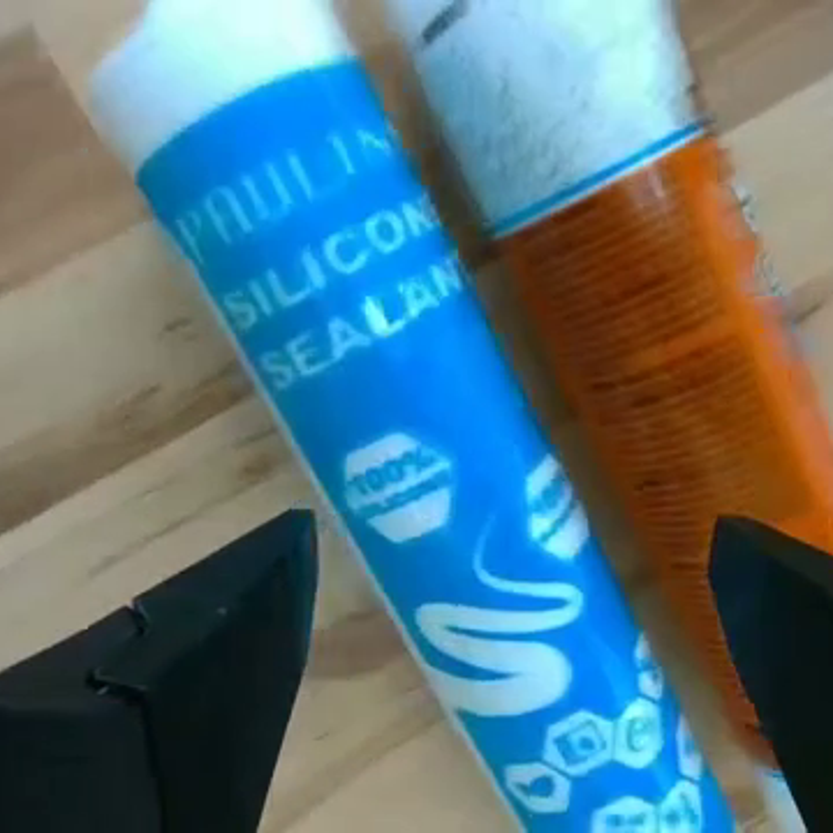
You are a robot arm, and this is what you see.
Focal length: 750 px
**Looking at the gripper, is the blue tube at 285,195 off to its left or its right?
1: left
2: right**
1: left

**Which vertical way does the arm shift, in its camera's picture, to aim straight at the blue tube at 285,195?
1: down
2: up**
2: up

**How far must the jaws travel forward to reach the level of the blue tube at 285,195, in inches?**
0.6 inches

